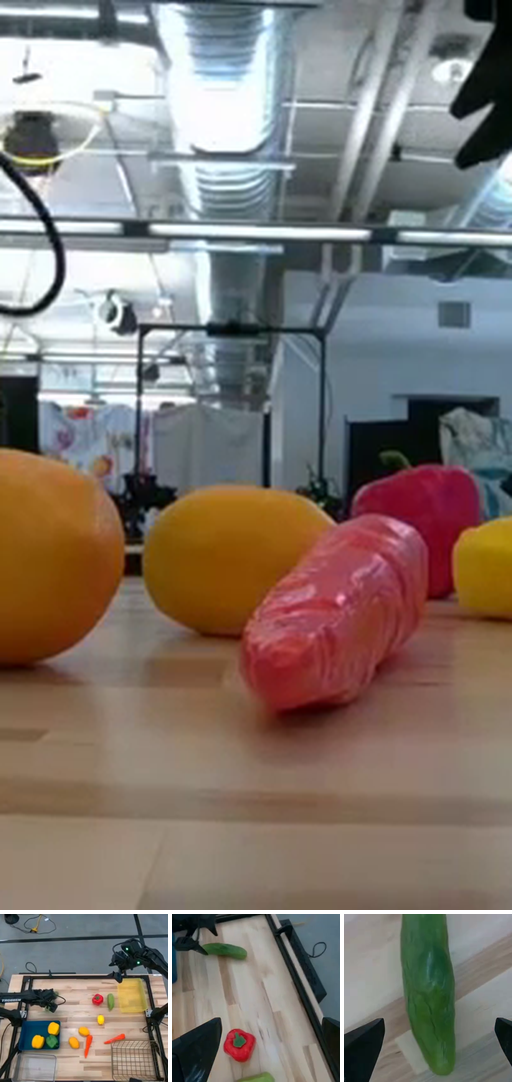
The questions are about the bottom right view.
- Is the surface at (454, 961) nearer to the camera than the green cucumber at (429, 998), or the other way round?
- The green cucumber at (429, 998)
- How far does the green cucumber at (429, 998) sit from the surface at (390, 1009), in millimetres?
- Roughly 57 millimetres
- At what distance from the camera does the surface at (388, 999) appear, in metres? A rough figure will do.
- Roughly 0.16 metres
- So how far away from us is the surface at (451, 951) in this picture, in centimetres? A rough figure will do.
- Roughly 15 centimetres
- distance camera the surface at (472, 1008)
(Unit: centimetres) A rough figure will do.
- Roughly 15 centimetres
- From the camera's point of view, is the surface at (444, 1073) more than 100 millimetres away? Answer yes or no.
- Yes
